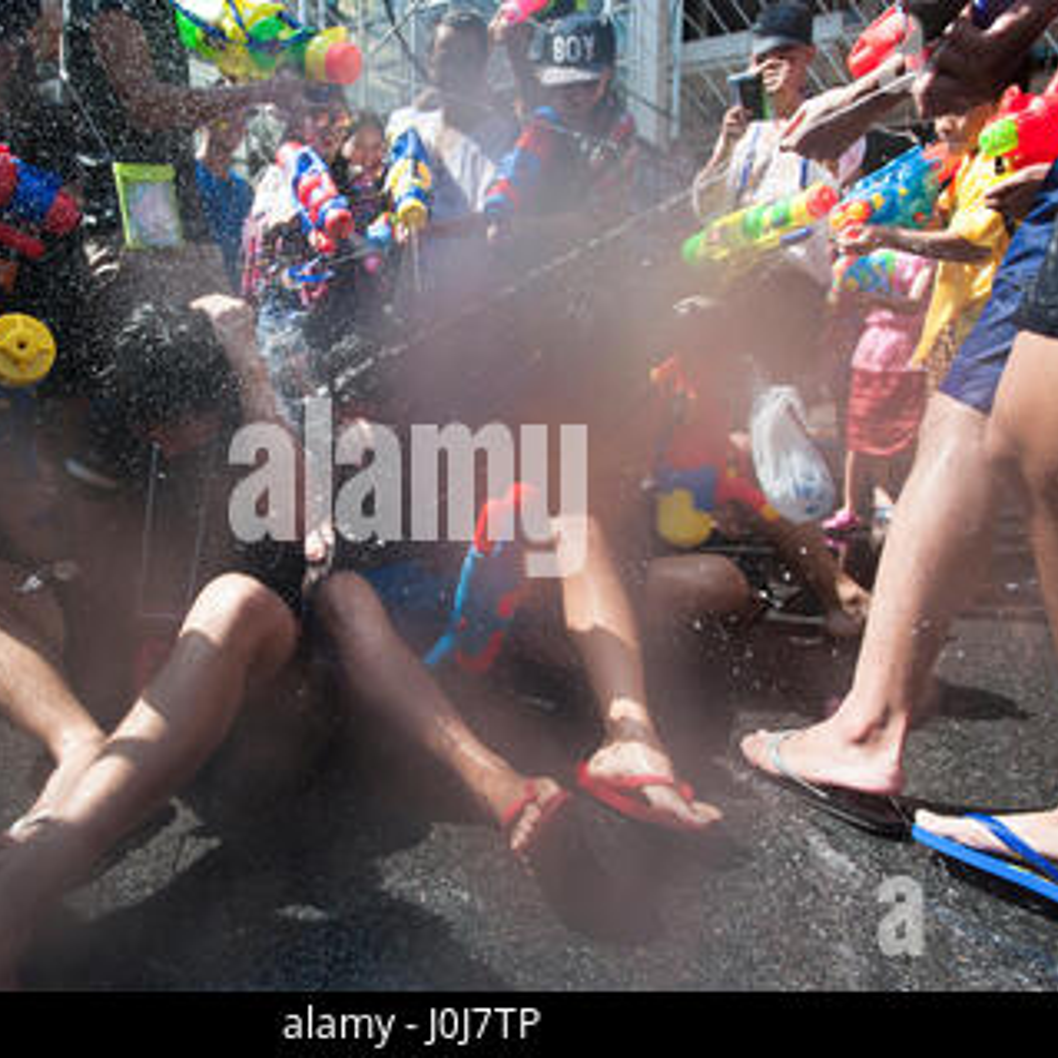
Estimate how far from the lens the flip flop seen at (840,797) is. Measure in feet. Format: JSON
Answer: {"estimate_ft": 4.2}
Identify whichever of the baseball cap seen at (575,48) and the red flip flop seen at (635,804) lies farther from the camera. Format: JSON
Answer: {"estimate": "baseball cap"}
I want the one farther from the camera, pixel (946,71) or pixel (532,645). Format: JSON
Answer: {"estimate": "pixel (532,645)"}
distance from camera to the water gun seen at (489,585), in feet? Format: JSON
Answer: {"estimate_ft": 4.8}
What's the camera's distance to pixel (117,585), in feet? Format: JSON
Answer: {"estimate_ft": 5.0}
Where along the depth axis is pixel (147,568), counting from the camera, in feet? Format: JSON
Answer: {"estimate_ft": 4.9}
